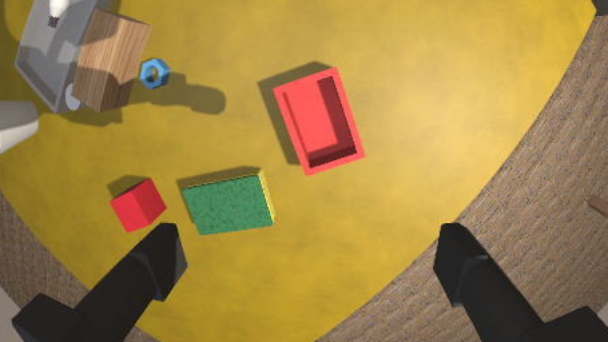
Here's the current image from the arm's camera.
**Question:** Right or left: which way to slide the gripper toward the block at (108, 60)?
**Answer:** left

**Question:** Should the gripper go up or down in the onboard camera view so it's aimed squarely at the nut?
**Answer:** up

**Question:** Is the nut right of the gripper or left of it?
**Answer:** left

**Question:** How far across, left or right, is the cube at (138, 206) from the jaws? Answer in mm.
**Answer:** left 222 millimeters

**Question:** Robot, how far up or down in your own frame do you need to shift to line up with the block at (108, 60)? Answer in mm.
**Answer:** up 102 millimeters

**Question:** wrist camera vertical offset from the gripper axis to the tray at (320, 122)
Answer in mm.
**Answer:** up 18 millimeters

**Question:** Which way to the sponge at (230, 202) from the tool tip, left or right?
**Answer:** left

